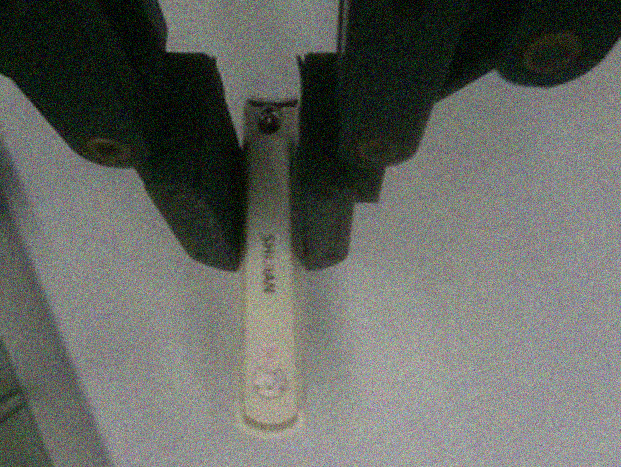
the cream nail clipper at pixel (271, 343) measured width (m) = 0.011
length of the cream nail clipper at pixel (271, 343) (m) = 0.059
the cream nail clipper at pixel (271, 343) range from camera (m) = 0.086
